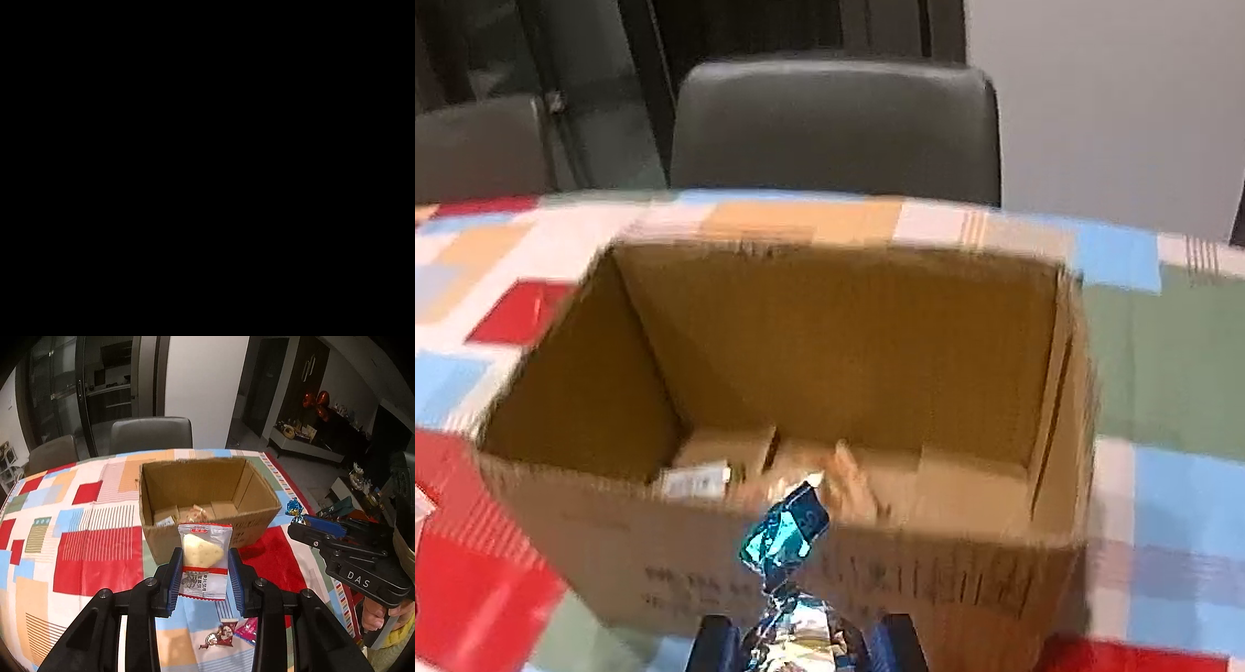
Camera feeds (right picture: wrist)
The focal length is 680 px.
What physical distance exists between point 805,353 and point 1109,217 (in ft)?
4.07

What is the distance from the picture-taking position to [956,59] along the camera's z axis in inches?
50.39

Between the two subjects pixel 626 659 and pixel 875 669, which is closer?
pixel 875 669

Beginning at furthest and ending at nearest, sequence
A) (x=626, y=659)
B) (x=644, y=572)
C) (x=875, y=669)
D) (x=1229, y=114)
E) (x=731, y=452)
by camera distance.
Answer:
(x=1229, y=114), (x=731, y=452), (x=626, y=659), (x=644, y=572), (x=875, y=669)

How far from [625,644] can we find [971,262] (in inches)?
10.52

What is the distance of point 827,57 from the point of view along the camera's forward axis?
718mm

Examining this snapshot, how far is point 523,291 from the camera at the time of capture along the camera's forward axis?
621 mm

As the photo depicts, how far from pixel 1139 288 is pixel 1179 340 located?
0.222 feet

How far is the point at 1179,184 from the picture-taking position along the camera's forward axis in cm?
128.6

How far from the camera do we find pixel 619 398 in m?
0.36

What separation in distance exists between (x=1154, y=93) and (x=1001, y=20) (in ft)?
1.08

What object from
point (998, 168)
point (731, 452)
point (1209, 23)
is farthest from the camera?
point (1209, 23)

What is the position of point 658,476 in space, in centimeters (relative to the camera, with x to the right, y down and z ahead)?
(-10.5, 8.5, 40.1)

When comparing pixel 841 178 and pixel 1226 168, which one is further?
pixel 1226 168

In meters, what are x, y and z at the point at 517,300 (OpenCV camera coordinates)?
(-0.299, -0.042, 0.608)

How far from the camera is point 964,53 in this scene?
1265 mm

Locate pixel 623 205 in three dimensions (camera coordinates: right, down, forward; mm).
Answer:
(-224, -149, 721)

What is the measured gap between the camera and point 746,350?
1.226ft

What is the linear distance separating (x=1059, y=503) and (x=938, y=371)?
11.8cm

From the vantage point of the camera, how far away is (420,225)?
0.82m

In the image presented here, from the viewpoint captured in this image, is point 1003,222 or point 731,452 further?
point 1003,222

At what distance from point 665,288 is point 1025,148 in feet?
3.90

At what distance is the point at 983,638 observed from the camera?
235 millimetres
